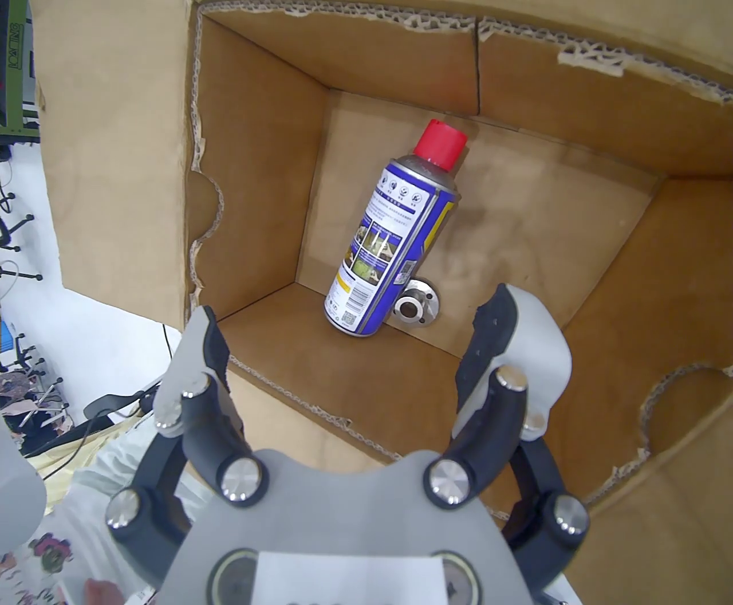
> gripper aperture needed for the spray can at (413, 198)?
~62 mm
